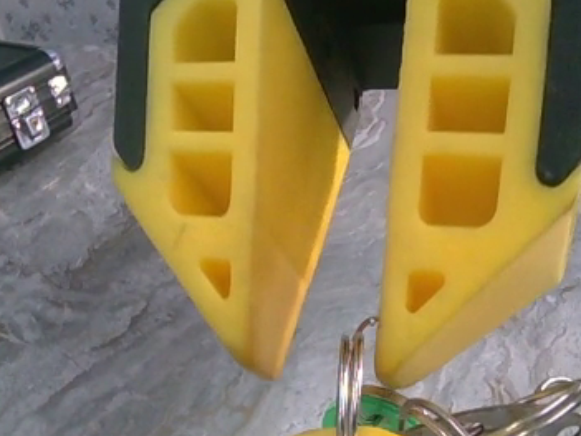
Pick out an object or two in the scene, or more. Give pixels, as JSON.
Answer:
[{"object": "keyring", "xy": [345, 380]}]

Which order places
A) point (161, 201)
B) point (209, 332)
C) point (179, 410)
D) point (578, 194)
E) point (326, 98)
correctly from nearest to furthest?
1. point (578, 194)
2. point (161, 201)
3. point (326, 98)
4. point (179, 410)
5. point (209, 332)

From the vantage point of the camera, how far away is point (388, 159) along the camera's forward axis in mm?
465

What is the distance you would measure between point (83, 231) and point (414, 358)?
0.366 metres

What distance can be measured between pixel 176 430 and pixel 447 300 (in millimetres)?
235

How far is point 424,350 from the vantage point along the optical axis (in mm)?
89

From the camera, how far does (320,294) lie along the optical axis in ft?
1.172

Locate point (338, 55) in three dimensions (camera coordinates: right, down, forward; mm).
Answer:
(10, -35, 139)

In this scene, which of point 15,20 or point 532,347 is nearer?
point 532,347

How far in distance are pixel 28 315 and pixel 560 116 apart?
1.114ft

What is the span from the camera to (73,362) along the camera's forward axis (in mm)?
333

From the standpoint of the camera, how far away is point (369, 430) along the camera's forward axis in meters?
0.088

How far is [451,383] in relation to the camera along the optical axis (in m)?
0.299

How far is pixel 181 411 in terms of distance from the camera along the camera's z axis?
0.301m

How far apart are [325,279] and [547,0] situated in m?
0.290

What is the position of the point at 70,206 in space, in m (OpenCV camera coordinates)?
(-0.148, -0.008, 0.448)

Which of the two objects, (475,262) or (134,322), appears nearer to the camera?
(475,262)

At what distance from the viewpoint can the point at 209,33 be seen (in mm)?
108
